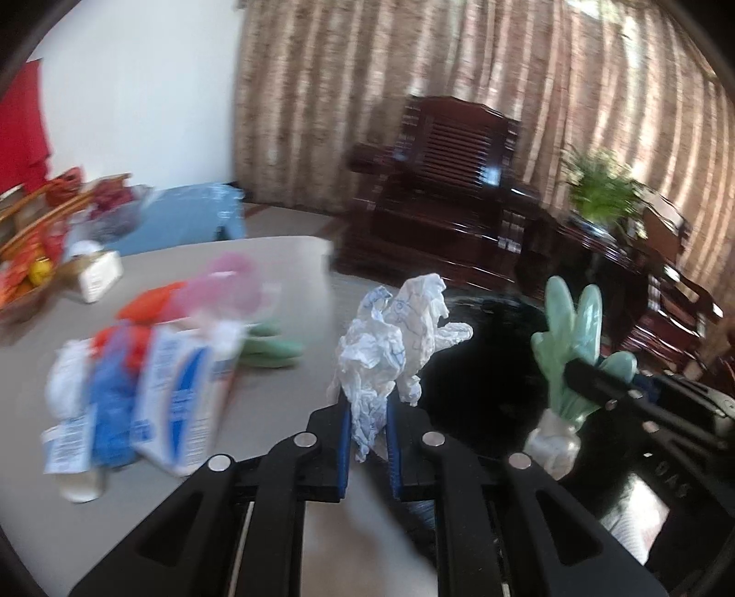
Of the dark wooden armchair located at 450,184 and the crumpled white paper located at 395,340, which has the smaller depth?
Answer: The crumpled white paper.
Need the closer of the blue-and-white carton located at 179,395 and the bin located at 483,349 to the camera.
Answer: The blue-and-white carton.
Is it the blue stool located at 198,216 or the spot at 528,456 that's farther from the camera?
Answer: The blue stool located at 198,216.
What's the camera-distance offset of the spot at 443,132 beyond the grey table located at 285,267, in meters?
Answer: 0.96 metres.
